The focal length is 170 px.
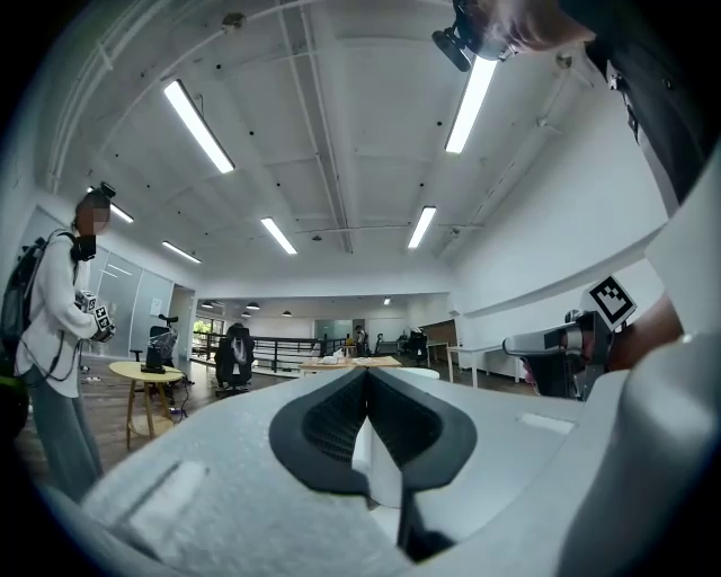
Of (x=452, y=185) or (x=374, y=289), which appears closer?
(x=452, y=185)

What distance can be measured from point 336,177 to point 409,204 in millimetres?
1425

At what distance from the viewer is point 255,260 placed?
4.582m

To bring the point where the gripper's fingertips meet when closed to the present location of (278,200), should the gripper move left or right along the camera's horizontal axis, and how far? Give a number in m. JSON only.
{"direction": "left", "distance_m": 1.621}

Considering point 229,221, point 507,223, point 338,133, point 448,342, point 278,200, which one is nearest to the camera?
point 338,133

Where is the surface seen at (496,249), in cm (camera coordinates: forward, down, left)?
(262.1, -65.2, -241.3)

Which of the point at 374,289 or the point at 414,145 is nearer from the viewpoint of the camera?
the point at 414,145

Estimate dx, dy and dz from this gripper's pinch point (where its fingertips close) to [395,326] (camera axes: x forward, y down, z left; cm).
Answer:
(525.3, 126.7, -103.6)

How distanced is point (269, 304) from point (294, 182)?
4363 mm

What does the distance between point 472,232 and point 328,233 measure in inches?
128.46

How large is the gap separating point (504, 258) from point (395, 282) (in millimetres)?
2477

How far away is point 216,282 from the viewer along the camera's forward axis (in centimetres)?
442.0

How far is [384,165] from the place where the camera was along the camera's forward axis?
216.4 cm

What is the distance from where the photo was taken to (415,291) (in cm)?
420.5

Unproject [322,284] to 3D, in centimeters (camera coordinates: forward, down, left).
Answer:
(433.7, -2.2, 105.5)

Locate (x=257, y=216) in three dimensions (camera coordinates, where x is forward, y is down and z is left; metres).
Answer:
(3.255, -1.507, 2.332)

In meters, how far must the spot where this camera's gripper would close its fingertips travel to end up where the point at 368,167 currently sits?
2.755

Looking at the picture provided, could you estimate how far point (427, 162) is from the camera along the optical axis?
6.718 ft

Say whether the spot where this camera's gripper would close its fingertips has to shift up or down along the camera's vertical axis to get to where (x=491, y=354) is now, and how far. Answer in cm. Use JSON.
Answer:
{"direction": "down", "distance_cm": 134.8}

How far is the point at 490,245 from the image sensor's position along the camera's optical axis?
276.6 cm

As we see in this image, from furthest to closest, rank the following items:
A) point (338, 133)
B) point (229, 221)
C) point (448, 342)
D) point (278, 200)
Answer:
point (448, 342), point (229, 221), point (278, 200), point (338, 133)

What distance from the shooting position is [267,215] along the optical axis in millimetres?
3250

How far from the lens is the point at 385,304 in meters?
5.567

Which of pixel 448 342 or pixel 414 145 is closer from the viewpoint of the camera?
pixel 414 145

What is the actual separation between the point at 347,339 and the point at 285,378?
6.863 ft

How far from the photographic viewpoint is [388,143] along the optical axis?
1835 millimetres

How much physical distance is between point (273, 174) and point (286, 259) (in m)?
2.625
